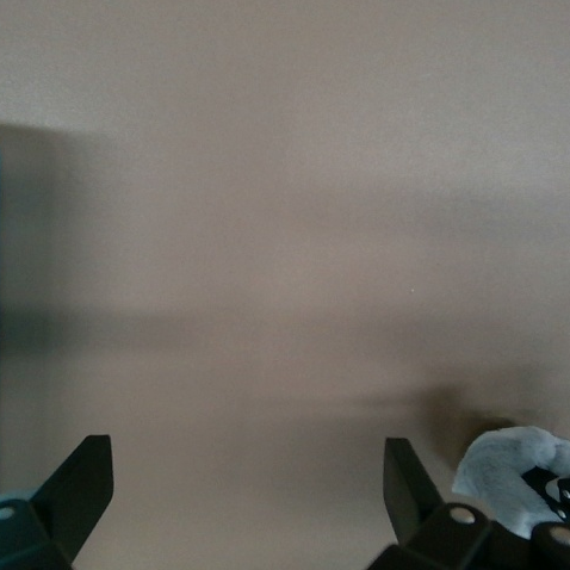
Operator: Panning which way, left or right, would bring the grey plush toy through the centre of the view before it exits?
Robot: Right
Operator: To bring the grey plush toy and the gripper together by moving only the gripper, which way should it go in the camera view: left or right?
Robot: Right
